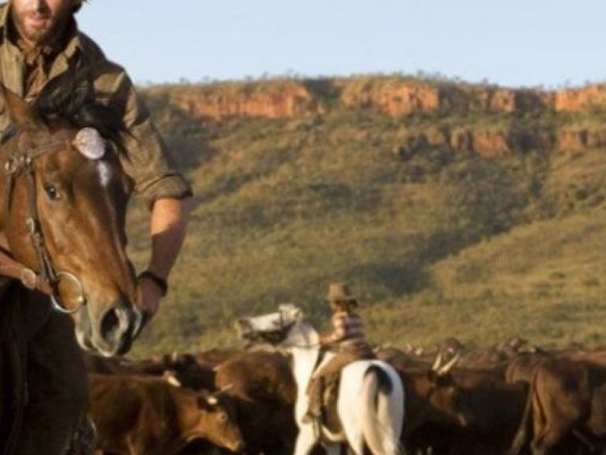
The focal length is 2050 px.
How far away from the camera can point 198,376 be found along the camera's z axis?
2652 cm

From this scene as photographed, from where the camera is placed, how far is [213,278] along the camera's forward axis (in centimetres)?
7266

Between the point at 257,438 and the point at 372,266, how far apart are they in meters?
50.4

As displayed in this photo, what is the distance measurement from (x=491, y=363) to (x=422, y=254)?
48.9 meters

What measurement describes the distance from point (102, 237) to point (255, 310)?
191ft

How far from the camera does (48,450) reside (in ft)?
22.7

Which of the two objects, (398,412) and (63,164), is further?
(398,412)

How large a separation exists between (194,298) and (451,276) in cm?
1135

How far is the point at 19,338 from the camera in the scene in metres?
6.65

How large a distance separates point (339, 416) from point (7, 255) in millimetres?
15583

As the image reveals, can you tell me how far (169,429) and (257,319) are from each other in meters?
2.24

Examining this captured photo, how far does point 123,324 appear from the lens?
18.1 feet

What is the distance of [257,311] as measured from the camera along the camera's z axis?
211 feet

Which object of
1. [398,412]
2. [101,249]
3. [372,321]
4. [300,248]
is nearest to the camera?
[101,249]

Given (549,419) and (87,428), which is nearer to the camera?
(87,428)

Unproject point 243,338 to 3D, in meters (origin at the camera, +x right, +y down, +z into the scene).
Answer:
(-0.65, 1.22, 22.54)

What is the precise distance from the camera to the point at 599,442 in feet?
87.0

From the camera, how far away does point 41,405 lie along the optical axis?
6915 millimetres

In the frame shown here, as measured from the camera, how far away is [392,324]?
6295cm

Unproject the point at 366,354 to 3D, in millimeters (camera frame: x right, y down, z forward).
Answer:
(665, 1337, 21658)

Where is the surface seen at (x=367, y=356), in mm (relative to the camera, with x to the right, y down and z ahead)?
(678, 1364, 21688)

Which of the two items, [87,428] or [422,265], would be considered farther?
[422,265]

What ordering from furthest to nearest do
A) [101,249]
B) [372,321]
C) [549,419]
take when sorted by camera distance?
[372,321] > [549,419] > [101,249]
